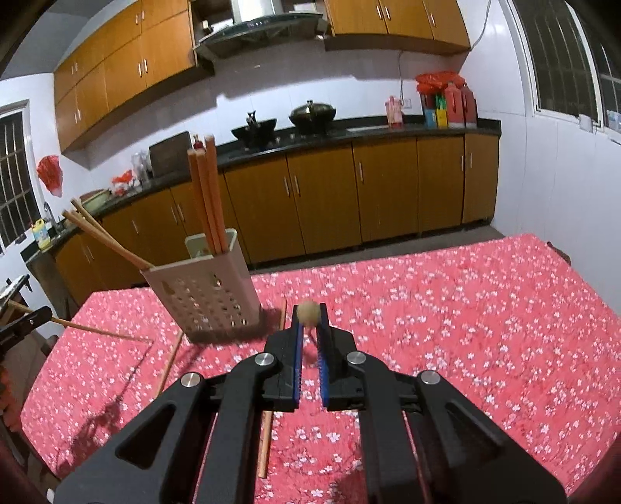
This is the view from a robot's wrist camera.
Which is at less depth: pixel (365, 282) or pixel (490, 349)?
Pixel (490, 349)

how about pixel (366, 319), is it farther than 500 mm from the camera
No

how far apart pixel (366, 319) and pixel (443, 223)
About 1521 mm

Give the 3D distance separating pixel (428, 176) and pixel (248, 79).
About 1487 mm

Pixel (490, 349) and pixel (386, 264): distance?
About 237 mm

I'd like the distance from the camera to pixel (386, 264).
About 413 mm

